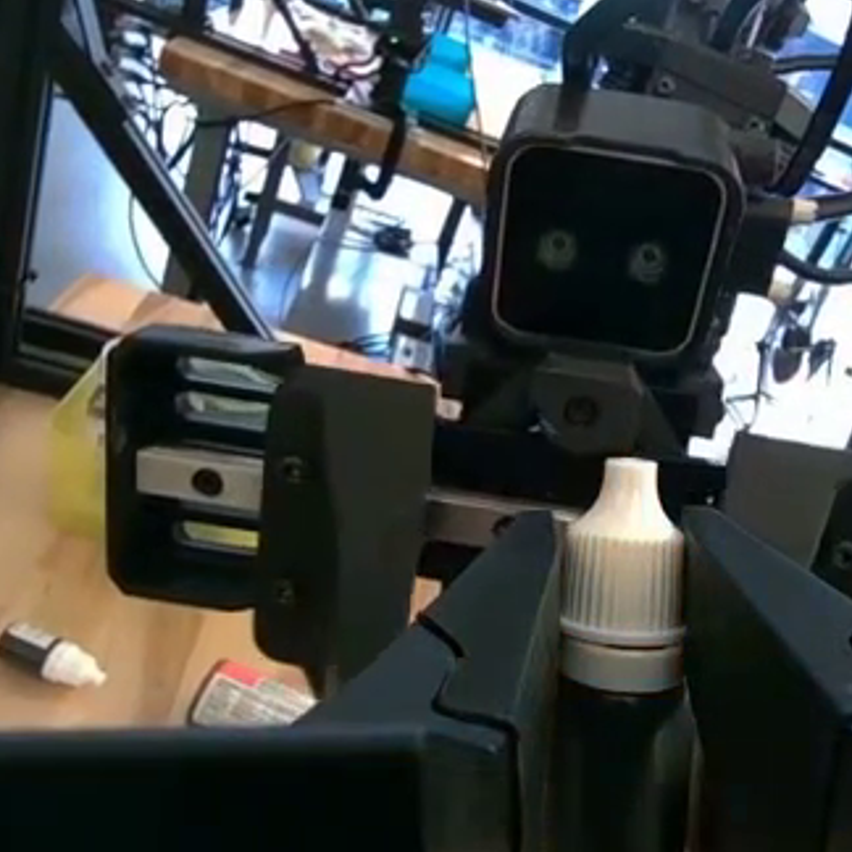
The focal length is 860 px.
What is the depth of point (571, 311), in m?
0.180
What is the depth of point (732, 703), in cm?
8.2
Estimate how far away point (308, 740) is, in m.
0.035
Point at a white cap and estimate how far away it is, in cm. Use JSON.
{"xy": [624, 556], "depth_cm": 9.5}
